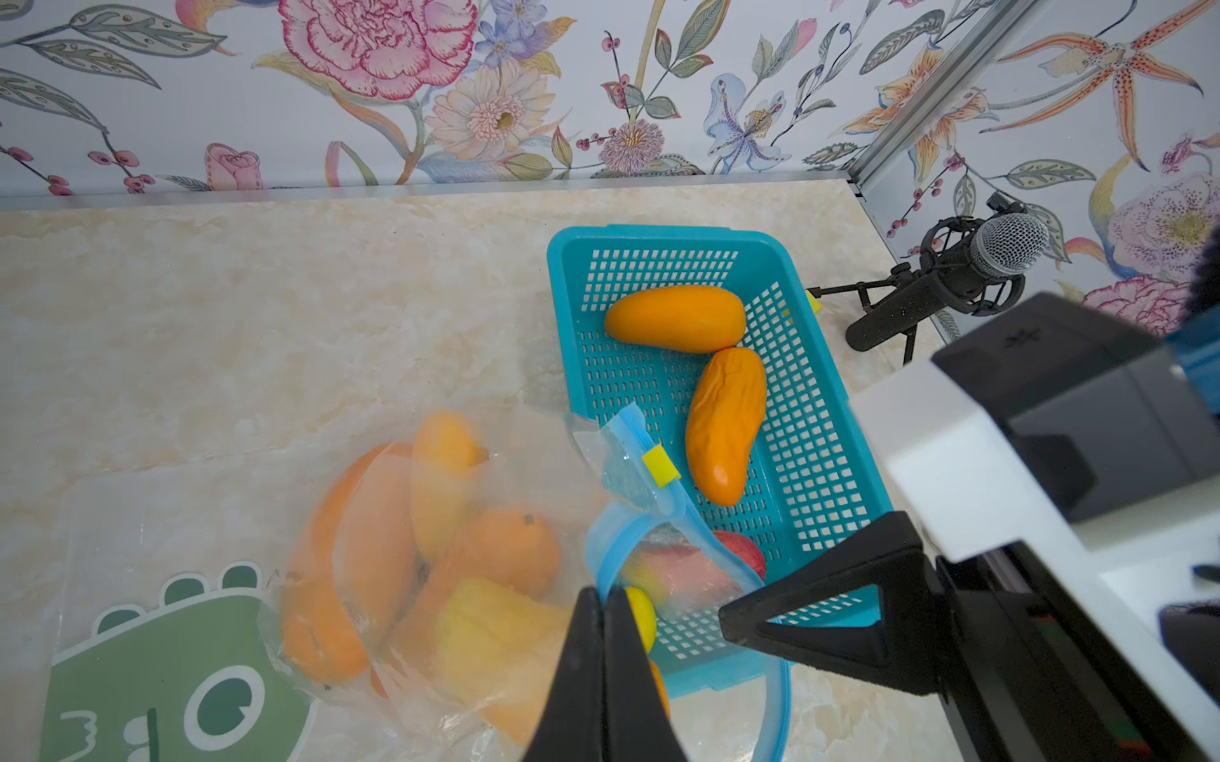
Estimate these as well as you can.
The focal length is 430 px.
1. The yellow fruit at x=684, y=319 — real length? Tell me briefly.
Looks like 5.8 inches.
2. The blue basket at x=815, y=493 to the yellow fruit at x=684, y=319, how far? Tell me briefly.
Close to 8.1 inches.
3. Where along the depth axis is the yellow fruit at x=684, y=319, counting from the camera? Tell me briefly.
About 16.8 inches from the camera.
